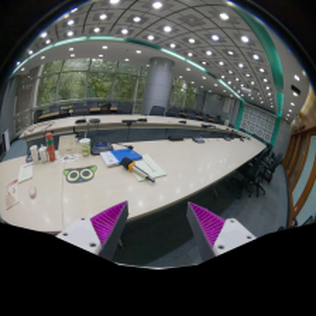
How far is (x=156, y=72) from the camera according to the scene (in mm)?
3751

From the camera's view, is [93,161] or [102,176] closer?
[102,176]

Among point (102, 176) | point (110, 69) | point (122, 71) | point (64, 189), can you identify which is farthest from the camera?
point (122, 71)

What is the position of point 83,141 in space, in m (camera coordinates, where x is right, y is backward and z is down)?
(-0.553, -0.796, -0.118)

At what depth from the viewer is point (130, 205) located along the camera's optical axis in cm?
55.5

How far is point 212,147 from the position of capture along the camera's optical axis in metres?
1.66

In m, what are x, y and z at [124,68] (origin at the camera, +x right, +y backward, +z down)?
(-1.581, -4.550, -4.228)

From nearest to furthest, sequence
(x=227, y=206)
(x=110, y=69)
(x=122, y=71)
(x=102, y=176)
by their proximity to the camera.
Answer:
(x=102, y=176), (x=227, y=206), (x=110, y=69), (x=122, y=71)

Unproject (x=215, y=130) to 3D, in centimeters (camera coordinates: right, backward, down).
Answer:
(194.8, -384.7, -92.8)

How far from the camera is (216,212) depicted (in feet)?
4.95

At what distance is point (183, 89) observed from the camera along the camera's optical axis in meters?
7.13

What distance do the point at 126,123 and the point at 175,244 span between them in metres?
2.04

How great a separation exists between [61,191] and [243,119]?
10.14m

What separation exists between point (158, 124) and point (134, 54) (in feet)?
11.30

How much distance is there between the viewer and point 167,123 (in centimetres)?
262.3

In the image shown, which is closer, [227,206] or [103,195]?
[103,195]

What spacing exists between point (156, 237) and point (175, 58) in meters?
5.16

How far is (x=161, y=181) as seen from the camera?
777 mm

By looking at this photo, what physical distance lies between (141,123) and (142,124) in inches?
1.89

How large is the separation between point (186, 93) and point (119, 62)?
16.267ft

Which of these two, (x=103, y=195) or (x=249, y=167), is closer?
(x=103, y=195)

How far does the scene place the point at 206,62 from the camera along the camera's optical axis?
11.015 ft

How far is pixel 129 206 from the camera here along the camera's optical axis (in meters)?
0.55
